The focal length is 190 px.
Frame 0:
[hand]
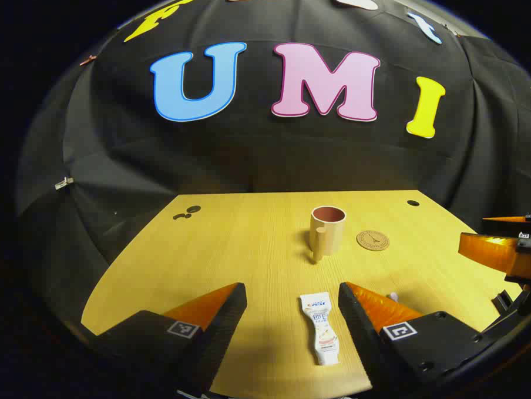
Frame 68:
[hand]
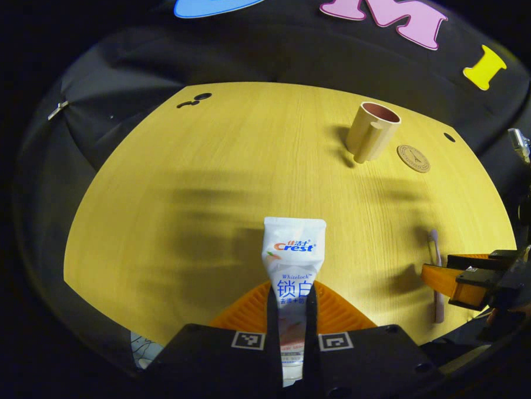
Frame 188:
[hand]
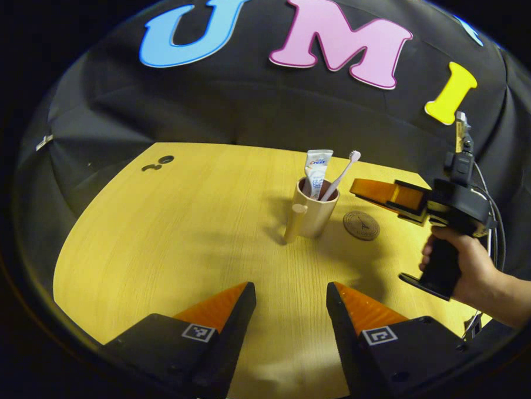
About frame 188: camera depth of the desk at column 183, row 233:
339mm.
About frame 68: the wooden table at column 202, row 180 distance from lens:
289mm.
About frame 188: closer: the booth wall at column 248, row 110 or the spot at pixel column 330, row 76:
The spot at pixel column 330, row 76.
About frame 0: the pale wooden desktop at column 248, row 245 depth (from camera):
442mm.
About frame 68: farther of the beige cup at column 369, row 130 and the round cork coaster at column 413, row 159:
The round cork coaster.
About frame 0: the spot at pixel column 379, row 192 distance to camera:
674mm.
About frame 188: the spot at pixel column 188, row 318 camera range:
87mm.
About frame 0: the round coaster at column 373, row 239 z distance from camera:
413mm.
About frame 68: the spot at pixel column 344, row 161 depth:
307mm.
